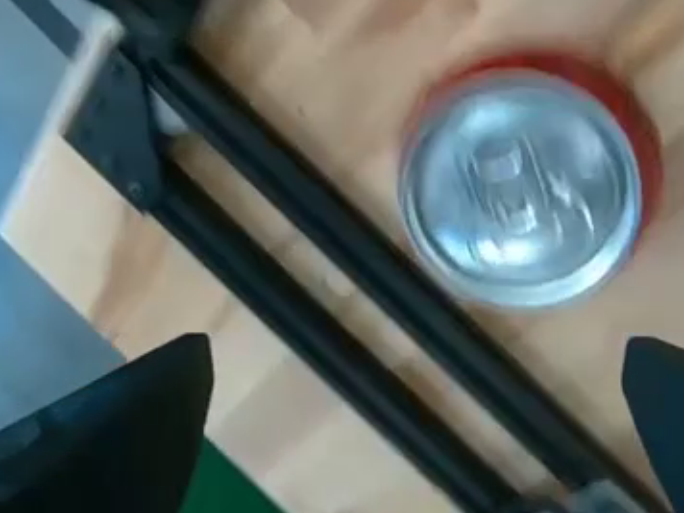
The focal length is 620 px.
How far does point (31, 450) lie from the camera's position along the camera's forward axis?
6.6 cm

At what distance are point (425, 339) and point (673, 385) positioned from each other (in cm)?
18.9

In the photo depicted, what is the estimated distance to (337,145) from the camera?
27.5 cm

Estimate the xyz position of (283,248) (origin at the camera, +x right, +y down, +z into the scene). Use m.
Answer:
(-0.028, -0.004, 0.303)

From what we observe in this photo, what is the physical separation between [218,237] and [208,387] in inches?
7.89

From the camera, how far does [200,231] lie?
30.1 cm

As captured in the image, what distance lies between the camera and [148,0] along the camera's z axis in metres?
0.26

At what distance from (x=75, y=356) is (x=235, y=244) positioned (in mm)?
1594

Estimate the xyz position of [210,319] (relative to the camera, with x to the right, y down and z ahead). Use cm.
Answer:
(-7.1, 3.4, 33.9)

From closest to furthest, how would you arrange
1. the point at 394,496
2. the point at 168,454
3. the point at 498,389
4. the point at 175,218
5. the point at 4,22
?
the point at 168,454, the point at 498,389, the point at 175,218, the point at 394,496, the point at 4,22

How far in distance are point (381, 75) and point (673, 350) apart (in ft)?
0.62

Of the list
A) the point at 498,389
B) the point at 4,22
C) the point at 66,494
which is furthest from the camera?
the point at 4,22

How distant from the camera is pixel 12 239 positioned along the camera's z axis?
377 millimetres

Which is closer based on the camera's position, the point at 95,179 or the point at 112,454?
the point at 112,454

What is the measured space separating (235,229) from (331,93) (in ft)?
0.27

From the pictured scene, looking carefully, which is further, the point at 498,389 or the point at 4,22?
the point at 4,22

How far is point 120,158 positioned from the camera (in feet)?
0.97

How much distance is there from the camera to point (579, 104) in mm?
124

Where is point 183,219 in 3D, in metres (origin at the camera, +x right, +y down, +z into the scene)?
(-0.076, -0.017, 0.301)

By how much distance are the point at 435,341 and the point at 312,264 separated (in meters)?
0.07

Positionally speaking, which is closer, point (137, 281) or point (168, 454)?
point (168, 454)

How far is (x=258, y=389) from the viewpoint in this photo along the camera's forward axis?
1.118 ft

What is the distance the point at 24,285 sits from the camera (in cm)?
168.5
